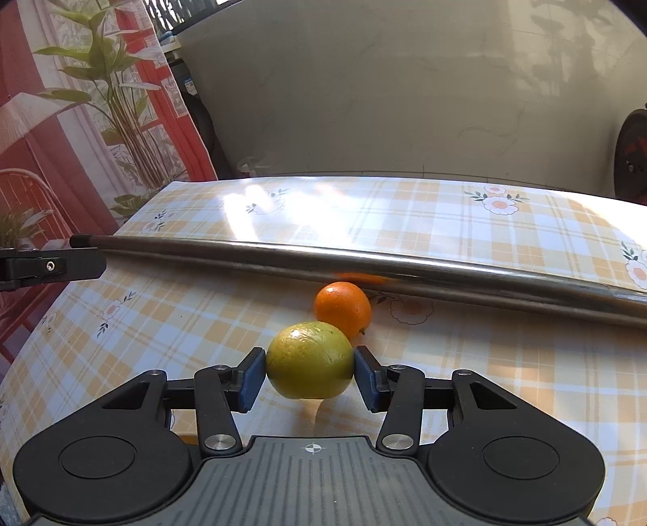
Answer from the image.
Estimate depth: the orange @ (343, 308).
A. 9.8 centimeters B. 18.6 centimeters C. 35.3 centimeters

B. 18.6 centimeters

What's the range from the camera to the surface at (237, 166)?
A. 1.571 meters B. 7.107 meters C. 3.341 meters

A. 1.571 meters

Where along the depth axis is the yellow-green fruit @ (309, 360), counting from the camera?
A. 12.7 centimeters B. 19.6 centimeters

A. 12.7 centimeters

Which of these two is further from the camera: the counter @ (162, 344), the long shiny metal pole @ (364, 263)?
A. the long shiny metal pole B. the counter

B. the counter

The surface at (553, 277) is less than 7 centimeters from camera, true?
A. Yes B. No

B. No

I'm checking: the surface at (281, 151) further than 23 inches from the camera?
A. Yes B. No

A. Yes

